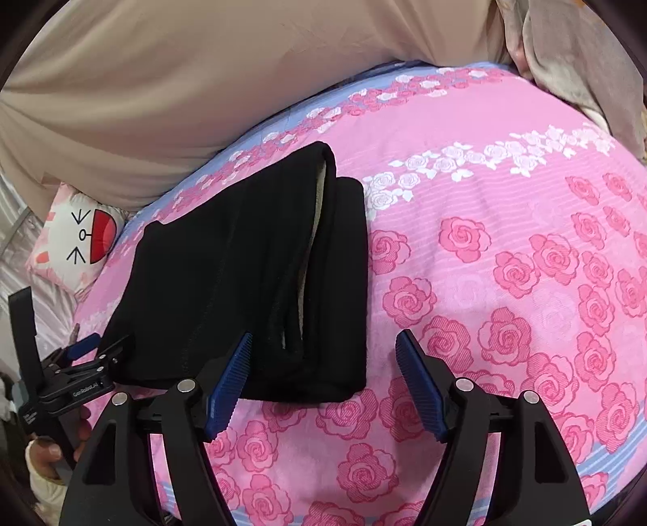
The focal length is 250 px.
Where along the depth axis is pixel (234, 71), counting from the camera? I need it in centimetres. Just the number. 33.7
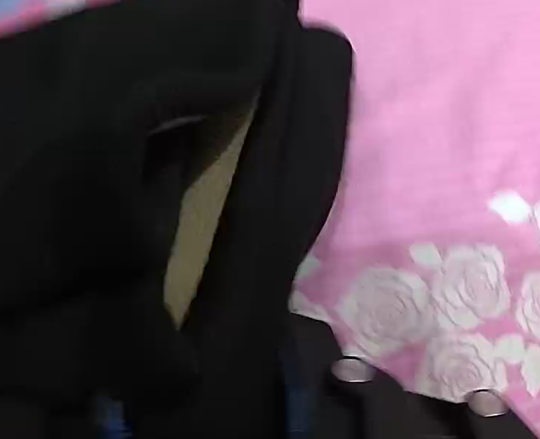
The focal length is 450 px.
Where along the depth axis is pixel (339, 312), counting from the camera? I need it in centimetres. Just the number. 12.7
